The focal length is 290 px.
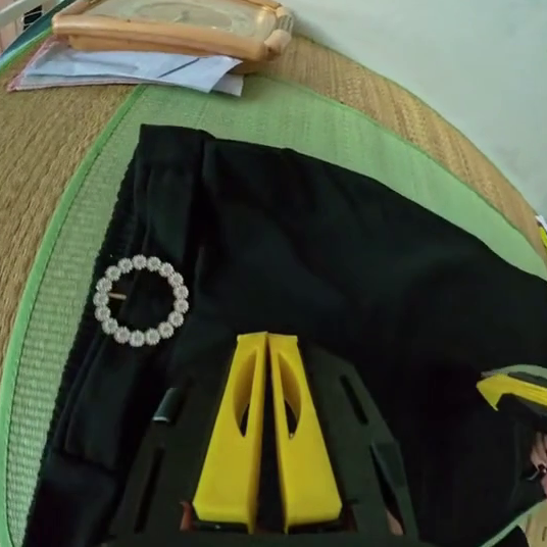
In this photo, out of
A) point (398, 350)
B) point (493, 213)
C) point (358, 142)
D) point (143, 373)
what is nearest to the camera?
point (143, 373)

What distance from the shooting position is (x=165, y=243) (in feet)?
0.733

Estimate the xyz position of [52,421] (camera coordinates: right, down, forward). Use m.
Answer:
(-0.158, 0.094, 0.146)

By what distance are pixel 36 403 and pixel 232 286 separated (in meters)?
0.178

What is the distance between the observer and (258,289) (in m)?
0.240

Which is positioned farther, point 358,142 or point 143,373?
point 358,142

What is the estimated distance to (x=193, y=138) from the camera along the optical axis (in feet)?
0.904

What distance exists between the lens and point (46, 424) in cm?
14.5

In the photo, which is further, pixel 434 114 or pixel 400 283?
pixel 434 114

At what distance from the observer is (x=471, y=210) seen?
54.1cm

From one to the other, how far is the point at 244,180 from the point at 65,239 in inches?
6.80

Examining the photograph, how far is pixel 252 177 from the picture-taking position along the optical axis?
29.0 cm

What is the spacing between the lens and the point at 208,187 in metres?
0.259

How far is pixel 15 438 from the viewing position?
5.16 inches

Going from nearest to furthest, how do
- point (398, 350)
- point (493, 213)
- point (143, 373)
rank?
point (143, 373) → point (398, 350) → point (493, 213)

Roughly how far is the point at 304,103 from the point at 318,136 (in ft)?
0.260

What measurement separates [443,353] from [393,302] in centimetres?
9.7

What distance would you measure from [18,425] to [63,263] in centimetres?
13.2

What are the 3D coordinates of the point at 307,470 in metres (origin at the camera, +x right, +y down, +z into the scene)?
(0.009, 0.049, 0.061)

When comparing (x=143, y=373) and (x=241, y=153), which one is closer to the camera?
(x=143, y=373)

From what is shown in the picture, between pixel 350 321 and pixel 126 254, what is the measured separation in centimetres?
20.7

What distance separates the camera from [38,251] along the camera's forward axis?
200 mm

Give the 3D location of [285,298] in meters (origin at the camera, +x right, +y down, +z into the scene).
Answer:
(0.010, 0.021, 0.247)
